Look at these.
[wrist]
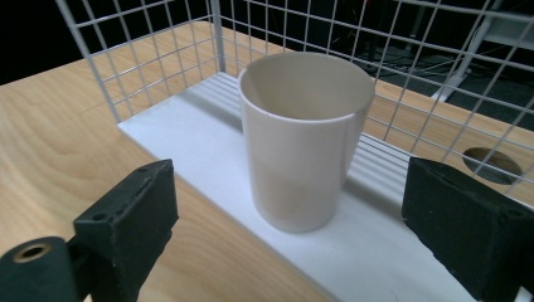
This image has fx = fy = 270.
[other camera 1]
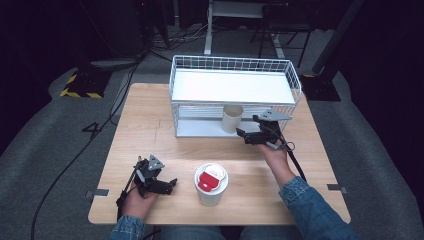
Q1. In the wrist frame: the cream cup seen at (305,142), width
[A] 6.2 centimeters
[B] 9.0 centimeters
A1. A

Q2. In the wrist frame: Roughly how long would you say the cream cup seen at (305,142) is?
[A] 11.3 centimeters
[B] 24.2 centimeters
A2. A

